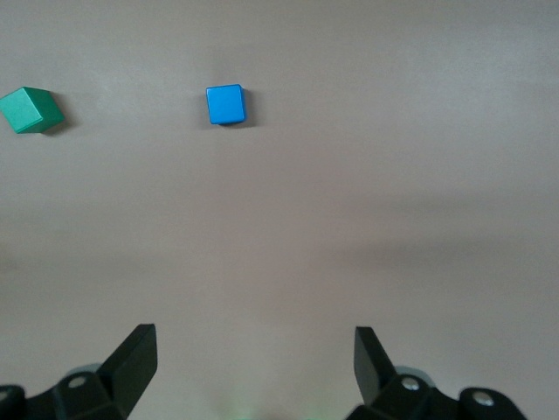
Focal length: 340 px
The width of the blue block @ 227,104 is 53 millimeters.
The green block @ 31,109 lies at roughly 469 millimeters from the camera.
